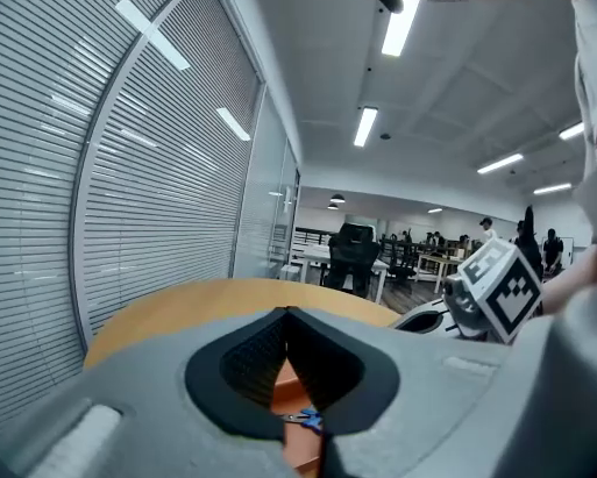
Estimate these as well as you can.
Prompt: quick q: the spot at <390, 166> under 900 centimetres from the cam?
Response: yes

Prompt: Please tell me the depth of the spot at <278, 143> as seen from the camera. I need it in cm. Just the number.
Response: 209.3

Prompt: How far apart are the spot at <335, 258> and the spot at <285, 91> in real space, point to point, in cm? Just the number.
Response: 225.8

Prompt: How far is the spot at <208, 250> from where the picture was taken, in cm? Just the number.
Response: 105.2

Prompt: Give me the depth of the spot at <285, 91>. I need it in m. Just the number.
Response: 1.882

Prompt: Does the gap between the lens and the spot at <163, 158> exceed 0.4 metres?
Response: yes

